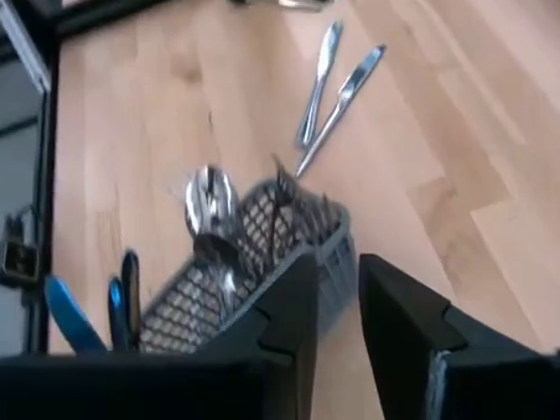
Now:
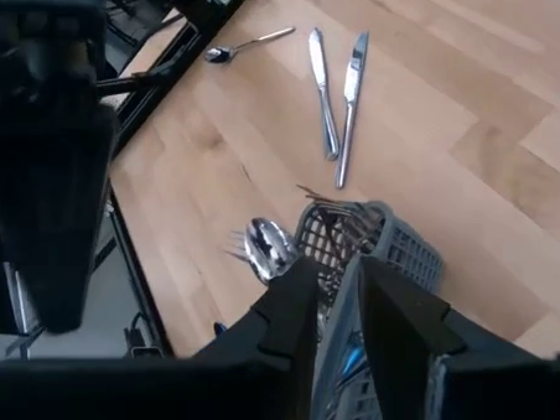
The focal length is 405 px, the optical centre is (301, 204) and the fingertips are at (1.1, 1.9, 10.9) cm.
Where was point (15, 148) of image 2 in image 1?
out of view
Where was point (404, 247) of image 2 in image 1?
[342, 257]
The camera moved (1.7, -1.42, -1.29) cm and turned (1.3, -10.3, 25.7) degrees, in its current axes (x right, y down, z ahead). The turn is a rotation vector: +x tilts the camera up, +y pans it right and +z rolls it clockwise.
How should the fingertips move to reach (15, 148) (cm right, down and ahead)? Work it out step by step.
In image 1: out of view, so can't triangulate
Depth by eye ≈ 13.6 cm
Right of the camera = (x - centre x) × depth / focal length = (15 - 301) × 13.6 / 405 = -9.6 cm
Down from the camera = (y - centre y) × depth / focal length = (148 - 204) × 13.6 / 405 = -1.9 cm
Offset = (right, down, depth) - fingertips = (-9.6, -1.9, 13.6) - (1.1, 1.9, 10.9) = (-10.7, -3.8, 2.7) cm
Between the fingers? no
